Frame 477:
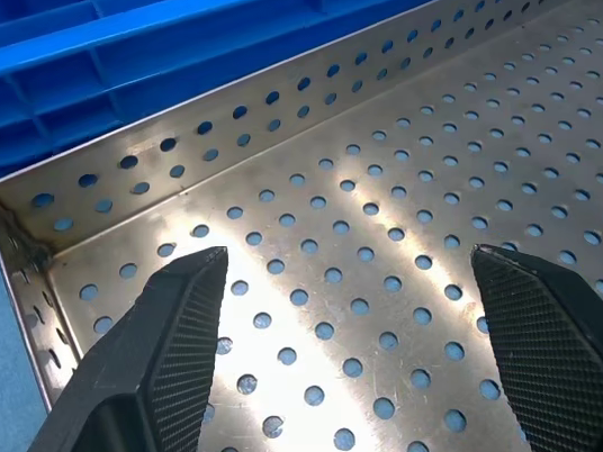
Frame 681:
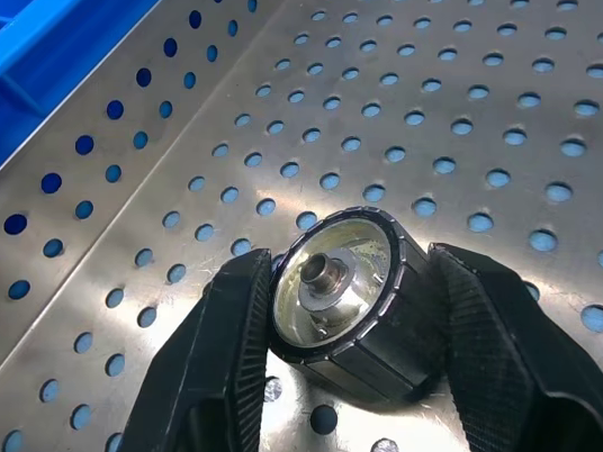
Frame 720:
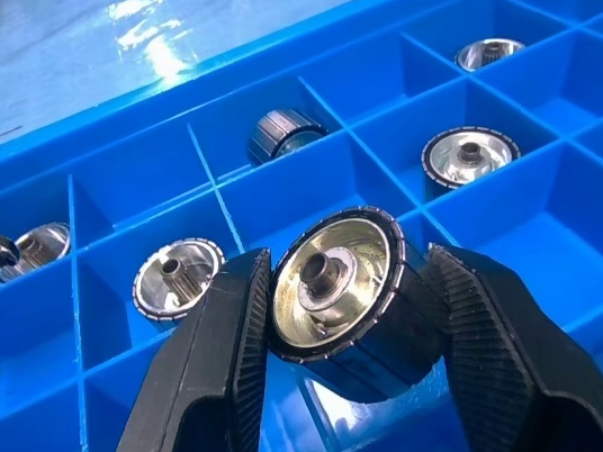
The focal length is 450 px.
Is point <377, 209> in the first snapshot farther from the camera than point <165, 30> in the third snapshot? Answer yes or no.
No.
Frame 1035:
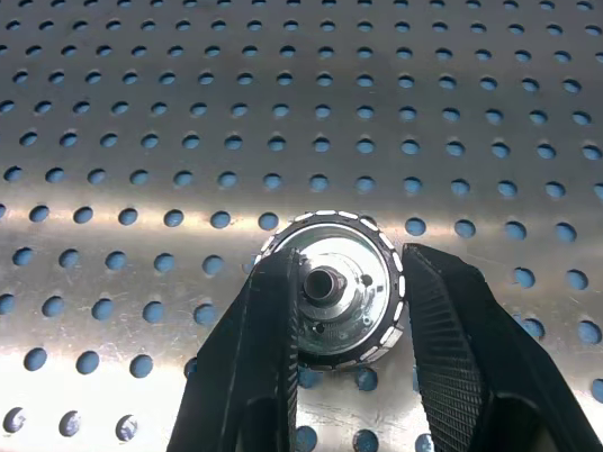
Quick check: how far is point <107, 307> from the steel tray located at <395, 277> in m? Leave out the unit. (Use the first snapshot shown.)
0.108
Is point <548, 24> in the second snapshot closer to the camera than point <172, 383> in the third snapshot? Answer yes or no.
No.
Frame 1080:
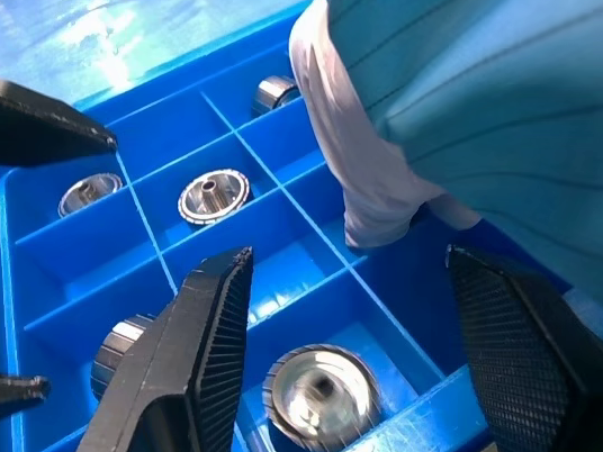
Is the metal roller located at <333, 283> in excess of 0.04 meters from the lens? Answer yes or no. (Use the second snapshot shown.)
Yes.
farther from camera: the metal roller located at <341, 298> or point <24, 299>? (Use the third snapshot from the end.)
point <24, 299>
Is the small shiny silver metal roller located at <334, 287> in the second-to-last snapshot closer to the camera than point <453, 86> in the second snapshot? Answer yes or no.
Yes.
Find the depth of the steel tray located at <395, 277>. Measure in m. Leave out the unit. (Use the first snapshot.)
0.172
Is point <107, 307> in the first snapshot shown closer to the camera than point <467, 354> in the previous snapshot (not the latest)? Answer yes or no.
No.
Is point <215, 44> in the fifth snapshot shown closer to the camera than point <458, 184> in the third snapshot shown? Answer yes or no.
No.
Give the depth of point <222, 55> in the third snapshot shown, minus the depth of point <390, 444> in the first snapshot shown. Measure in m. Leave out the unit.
0.045
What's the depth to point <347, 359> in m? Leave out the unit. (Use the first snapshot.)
0.154
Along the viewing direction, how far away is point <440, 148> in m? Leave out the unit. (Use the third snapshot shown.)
0.174
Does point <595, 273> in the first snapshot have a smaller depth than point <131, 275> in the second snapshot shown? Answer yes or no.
No.
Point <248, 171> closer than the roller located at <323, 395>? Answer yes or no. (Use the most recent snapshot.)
No.
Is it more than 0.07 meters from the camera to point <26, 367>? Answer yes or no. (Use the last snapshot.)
Yes.
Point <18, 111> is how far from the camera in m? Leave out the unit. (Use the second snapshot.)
0.133
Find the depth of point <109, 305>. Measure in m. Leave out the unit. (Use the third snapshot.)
0.168
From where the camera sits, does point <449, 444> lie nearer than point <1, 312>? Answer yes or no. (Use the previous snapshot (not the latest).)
Yes.
